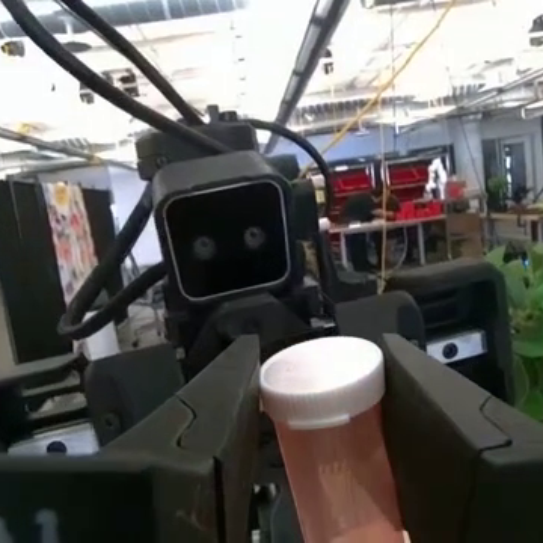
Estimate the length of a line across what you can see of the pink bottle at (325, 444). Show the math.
Physical size ~ 2.0 cm
Opposite edges: (282, 450), (382, 437)
Size in the image = sqrt((382 - 282)**2 + (450 - 437)**2) = 101 px
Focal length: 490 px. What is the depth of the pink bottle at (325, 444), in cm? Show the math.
Distance = focal length * physical size / size in the image = 490 * 2.0 / 101 = 9.7 cm
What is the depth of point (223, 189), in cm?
17.8
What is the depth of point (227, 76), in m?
3.851
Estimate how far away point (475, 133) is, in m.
4.538
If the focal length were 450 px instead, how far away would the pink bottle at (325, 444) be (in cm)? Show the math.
Distance = focal length * physical size / size in the image = 450 * 2.0 / 101 = 8.9 cm
